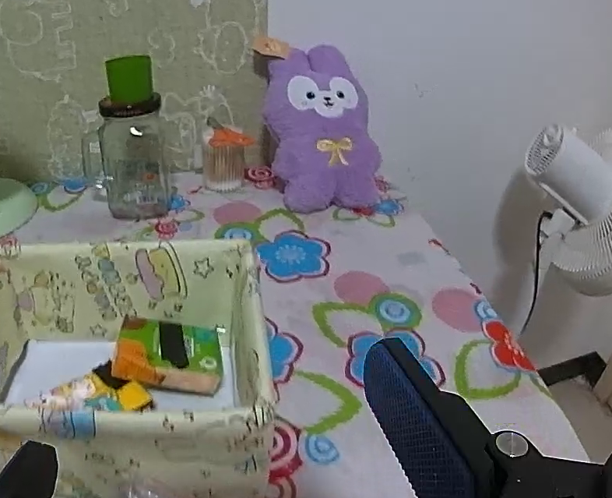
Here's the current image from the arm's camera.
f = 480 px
(1) Quick one: the spot at pixel (565, 213) nearer the lens than the spot at pixel (379, 434)? Write 1 for yes and 0 for no.
Solution: 0
(2) Depth check: which is nearer the camera, the spot at pixel (479, 220) or the box at (106, 424)?
Solution: The box at (106, 424)
(3) What is the direct line distance between the spot at pixel (479, 220) and the box at (106, 424)?
Solution: 31.0 inches
(4) Which one is less deep in the scene, the spot at pixel (474, 45) or the spot at pixel (313, 129)?
Solution: The spot at pixel (313, 129)
(5) Determine whether the spot at pixel (315, 210) or the spot at pixel (295, 471) is closer to the camera.
Solution: The spot at pixel (295, 471)
(6) How far is it from the spot at pixel (379, 434) over to the spot at pixel (565, 213)?
Solution: 21.6 inches
(7) Taking depth into account, what's the distance between the spot at pixel (315, 210) and the spot at pixel (295, 471)?
Solution: 13.7 inches
